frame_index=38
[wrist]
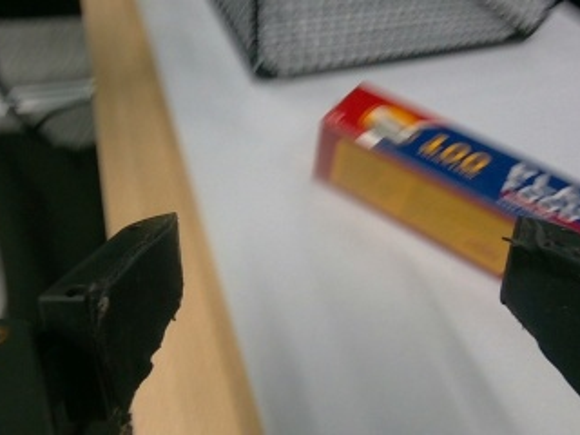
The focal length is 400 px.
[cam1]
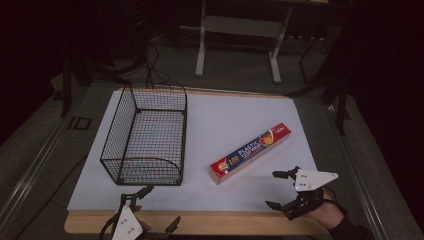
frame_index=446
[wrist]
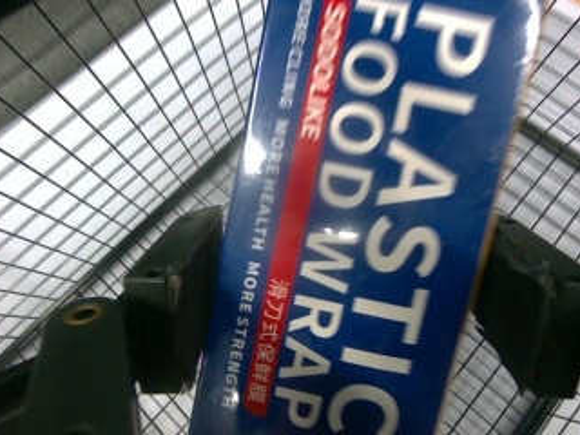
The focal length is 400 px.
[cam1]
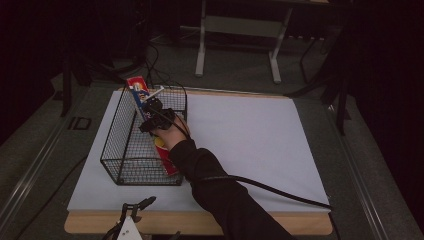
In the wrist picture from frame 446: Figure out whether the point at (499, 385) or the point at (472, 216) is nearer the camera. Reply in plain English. The nearer one is the point at (472, 216).
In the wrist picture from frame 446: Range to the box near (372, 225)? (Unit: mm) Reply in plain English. About 77mm.
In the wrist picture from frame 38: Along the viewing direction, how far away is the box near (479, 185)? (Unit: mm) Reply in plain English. Close to 215mm.
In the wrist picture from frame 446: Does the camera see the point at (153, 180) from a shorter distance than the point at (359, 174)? No
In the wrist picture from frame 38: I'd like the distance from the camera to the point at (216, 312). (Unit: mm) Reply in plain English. About 237mm.
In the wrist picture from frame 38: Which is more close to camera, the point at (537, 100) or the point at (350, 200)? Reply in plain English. The point at (350, 200) sits closer.
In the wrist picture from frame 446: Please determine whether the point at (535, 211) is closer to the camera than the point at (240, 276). No
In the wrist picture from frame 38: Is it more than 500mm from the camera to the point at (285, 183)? No
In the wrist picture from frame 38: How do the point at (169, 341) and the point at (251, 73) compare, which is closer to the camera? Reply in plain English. It's the point at (169, 341).
